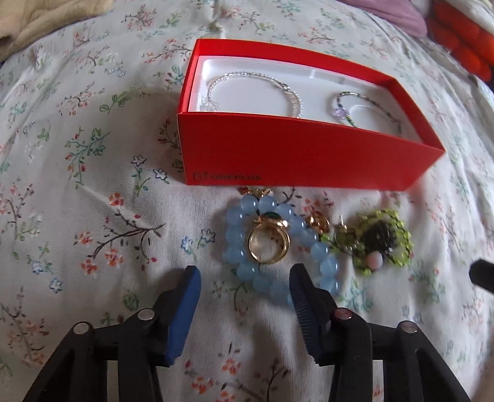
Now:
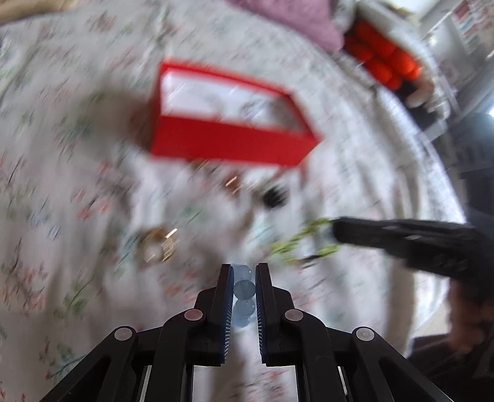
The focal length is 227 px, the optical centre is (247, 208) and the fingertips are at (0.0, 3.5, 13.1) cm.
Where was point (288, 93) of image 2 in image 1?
[390, 81]
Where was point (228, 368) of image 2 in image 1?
out of view
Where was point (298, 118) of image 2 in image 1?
[408, 115]
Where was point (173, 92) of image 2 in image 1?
[216, 82]
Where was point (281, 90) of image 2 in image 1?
[380, 77]
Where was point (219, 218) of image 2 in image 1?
[286, 281]
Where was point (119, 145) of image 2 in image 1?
[137, 168]
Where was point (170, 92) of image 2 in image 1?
[212, 81]
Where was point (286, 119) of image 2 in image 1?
[392, 115]
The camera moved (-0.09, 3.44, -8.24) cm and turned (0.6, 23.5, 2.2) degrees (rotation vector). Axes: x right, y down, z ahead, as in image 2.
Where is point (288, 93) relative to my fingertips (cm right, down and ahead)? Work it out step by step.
Same point in image 1: (390, 81)
Lens distortion: too large to triangulate
Depth by eye ≈ 27.2 cm
Right of the camera ≈ 5.5 cm
Down from the camera ≈ -15.2 cm
From the fingertips = (right, down, depth) - fingertips = (5.5, -15.2, 27.2) - (0.0, 3.5, 13.1) = (5.5, -18.7, 14.1) cm
Between the fingers? no
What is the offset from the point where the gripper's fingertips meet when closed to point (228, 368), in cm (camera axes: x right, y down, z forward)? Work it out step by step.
Same point in image 1: out of view, so can't triangulate
Depth by eye ≈ 14.1 cm
Right of the camera ≈ -1.4 cm
Down from the camera ≈ 12.2 cm
From the fingertips = (right, down, depth) - fingertips = (-1.4, 12.2, 14.1) - (0.0, 3.5, 13.1) = (-1.4, 8.7, 1.0) cm
Between the fingers? no
